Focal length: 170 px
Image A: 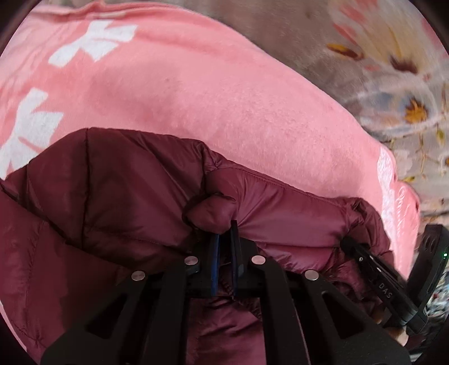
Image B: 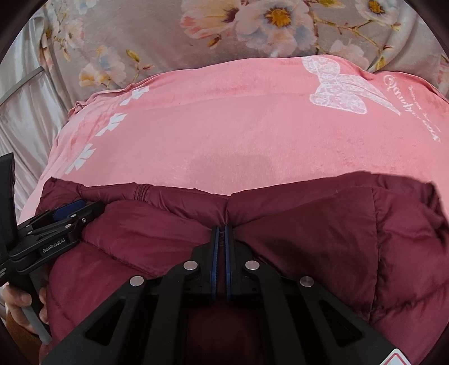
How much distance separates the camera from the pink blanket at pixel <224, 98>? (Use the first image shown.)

151 mm

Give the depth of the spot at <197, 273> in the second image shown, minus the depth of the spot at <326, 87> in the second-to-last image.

-145 mm

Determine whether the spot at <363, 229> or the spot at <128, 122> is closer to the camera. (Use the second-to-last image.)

the spot at <128, 122>

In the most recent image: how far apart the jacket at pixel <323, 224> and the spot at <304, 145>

118 mm

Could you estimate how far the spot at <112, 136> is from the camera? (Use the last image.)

356 mm

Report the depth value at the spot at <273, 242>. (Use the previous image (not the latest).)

120 mm

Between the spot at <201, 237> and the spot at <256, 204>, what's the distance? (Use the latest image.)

46 mm

